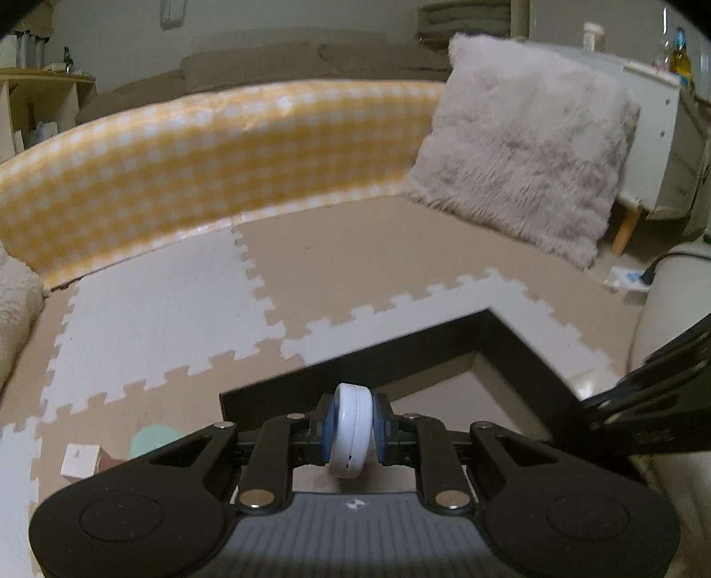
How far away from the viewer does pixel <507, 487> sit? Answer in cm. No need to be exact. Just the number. 6
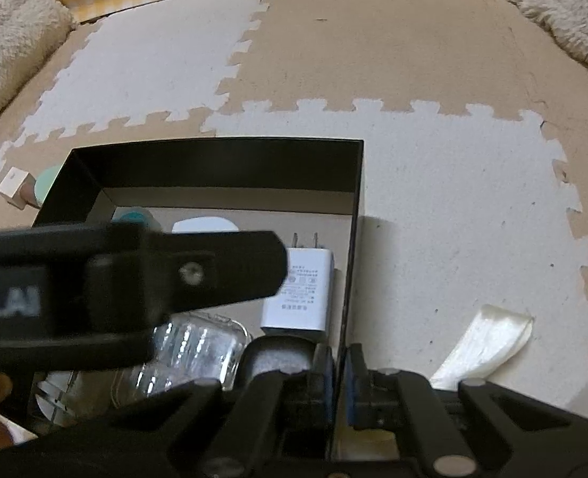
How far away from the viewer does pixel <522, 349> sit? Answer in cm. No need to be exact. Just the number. 19
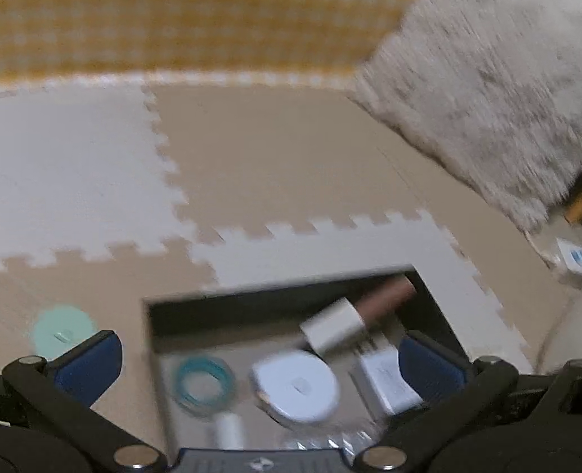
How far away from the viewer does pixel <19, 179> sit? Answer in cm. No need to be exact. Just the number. 35
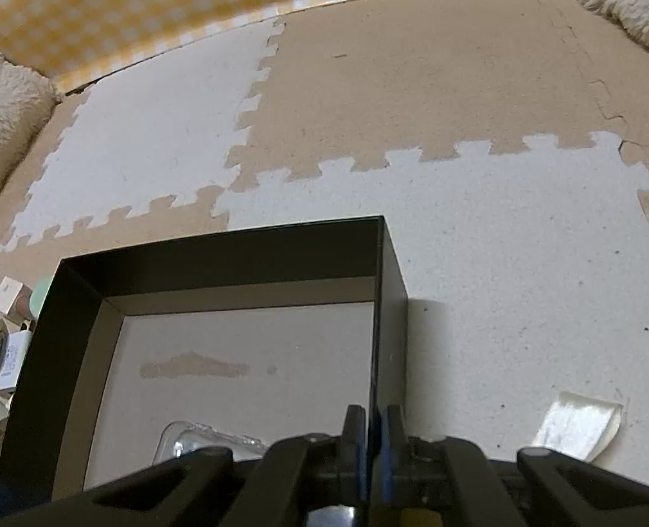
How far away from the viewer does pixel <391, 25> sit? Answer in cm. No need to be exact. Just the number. 44
